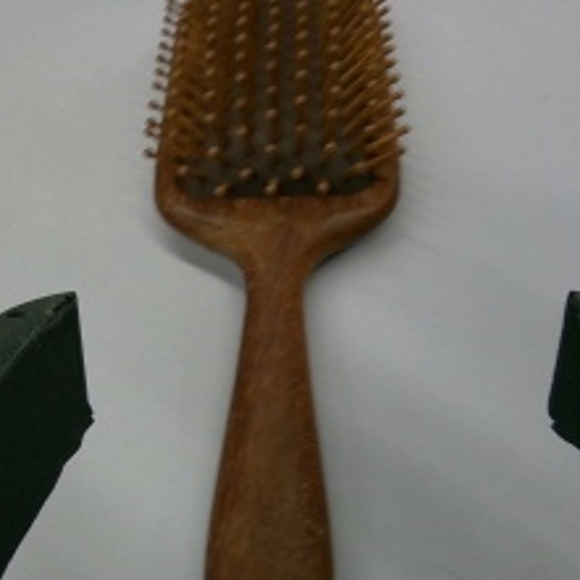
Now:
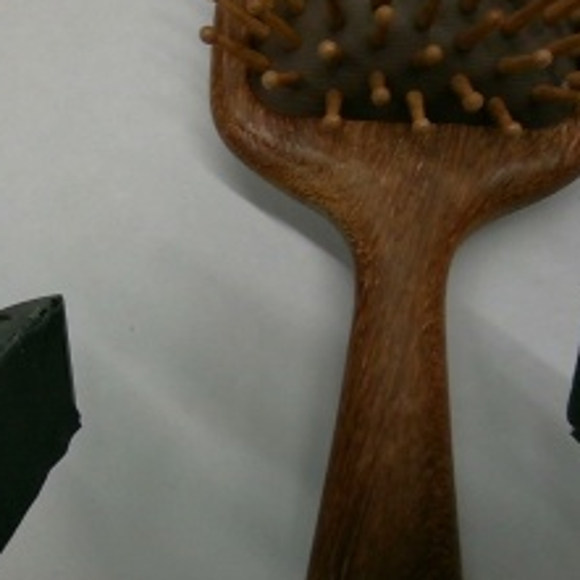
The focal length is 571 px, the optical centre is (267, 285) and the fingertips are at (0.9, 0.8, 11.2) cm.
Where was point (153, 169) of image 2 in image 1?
[118, 245]
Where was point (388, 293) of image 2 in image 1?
[263, 290]
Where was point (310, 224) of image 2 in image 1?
[217, 264]
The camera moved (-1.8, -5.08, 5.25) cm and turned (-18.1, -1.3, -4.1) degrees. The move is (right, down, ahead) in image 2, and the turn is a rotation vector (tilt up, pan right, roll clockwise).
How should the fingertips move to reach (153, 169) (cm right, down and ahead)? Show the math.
Match in image 1: (118, 245)
Lens distortion: small
With the camera's turn undone = (118, 245) rotated by (18.1, 1.3, 4.1) degrees = (131, 43)
Disparity in y = 43 - 169 = -126 px
Pixels from centre = 43 - 285 = -242 px
Depth = (focal length * move down - pixels from centre * move ahead) / disparity = (571 * (-5.08) - (-242) * 5.25) / (-126) = (-2900.68 - (-1270.5)) / (-126) = -1630.18 / (-126) = 12.9 cm
Right of the camera = (x - centre x) * depth / focal length = (153 - 267) * 12.9 / 571 = -2.6 cm
Down from the camera = (y - centre y) * depth / focal length = (169 - 285) * 12.9 / 571 = -2.6 cm
From the fingertips = (right, down, depth) - fingertips = (-2.6, -2.6, 12.9) - (0.9, 0.8, 11.2) = (-3.5, -3.4, 1.7) cm
Between the fingers? no
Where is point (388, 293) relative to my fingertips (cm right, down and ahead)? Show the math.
Match in image 1: (263, 290)
Lens distortion: small
With the camera's turn undone = (263, 290) rotated by (18.1, 1.3, 4.1) degrees = (283, 104)
Disparity in y = 104 - 293 = -189 px
Pixels from centre = 104 - 285 = -181 px
Depth = (focal length * move down - pixels from centre * move ahead) / disparity = (571 * (-5.08) - (-181) * 5.25) / (-189) = (-2900.68 - (-950.25)) / (-189) = -1950.43 / (-189) = 10.3 cm
Right of the camera = (x - centre x) * depth / focal length = (388 - 267) * 10.3 / 571 = 2.2 cm
Down from the camera = (y - centre y) * depth / focal length = (293 - 285) * 10.3 / 571 = 0.1 cm
From the fingertips = (right, down, depth) - fingertips = (2.2, 0.1, 10.3) - (0.9, 0.8, 11.2) = (1.3, -0.7, -0.9) cm
Between the fingers? yes
